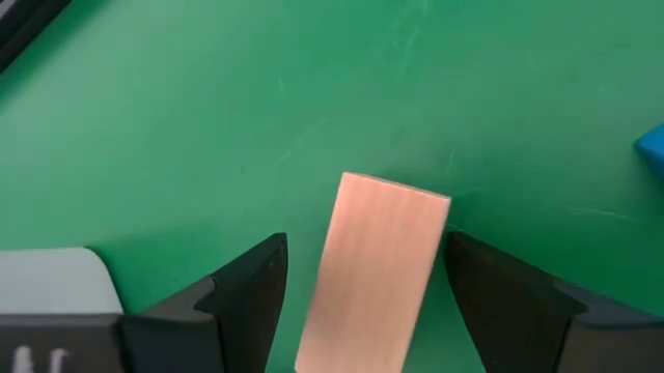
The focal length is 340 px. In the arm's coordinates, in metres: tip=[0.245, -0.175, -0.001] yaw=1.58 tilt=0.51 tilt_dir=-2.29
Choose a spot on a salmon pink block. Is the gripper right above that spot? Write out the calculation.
Salmon pink block: at (379, 270)
Going straight down, the gripper lands at: (365, 247)
Gap right in the picture ≈ 0.010 m
Gap up in the picture ≈ -0.002 m
Picture right, in the arm's axes = (cos(yaw), sin(yaw)) = (cos(1.58), sin(1.58)) = (-0.009, 1.000)
Picture up, in the arm's axes = (-sin(yaw), cos(yaw)) = (-1.000, -0.009)
Move = gap right × picture right + gap up × picture up = 0.010 × (-0.009, 1.000) + (-0.002) × (-1.000, -0.009) = (0.002, 0.010) m
Goal = tip + move = (0.245, -0.175) + (0.002, 0.010) = (0.247, -0.165) m
Length of the move = √(0.002² + 0.010²) = 0.010 m
Lined up (within 0.02 m)? 0.010 < 0.02, so yes
